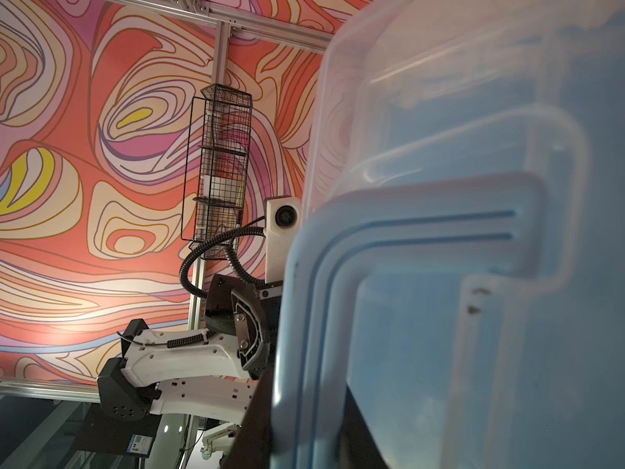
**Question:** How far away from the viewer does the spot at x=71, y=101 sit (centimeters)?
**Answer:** 64.7 centimeters

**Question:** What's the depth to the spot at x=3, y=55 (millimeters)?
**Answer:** 606 millimeters

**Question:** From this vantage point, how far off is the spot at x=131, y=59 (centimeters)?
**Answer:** 65.4 centimeters

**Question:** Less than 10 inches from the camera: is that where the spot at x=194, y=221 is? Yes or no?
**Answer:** no

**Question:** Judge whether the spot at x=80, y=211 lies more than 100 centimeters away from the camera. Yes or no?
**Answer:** no

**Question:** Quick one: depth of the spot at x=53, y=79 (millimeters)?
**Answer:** 633 millimeters

